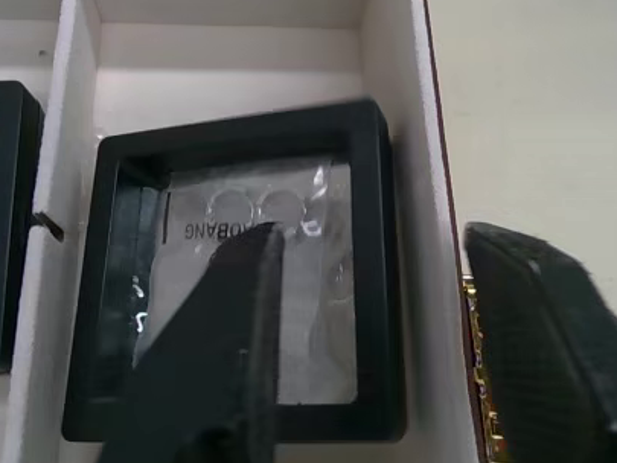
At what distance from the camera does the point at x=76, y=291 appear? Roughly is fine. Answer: Approximately 6 inches
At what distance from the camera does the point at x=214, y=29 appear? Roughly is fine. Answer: Approximately 7 inches
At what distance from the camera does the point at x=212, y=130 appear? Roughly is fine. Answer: Approximately 6 inches
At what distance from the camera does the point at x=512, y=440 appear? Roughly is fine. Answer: Approximately 3 inches
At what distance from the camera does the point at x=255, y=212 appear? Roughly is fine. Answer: Approximately 6 inches
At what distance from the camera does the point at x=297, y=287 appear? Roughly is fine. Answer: Approximately 5 inches
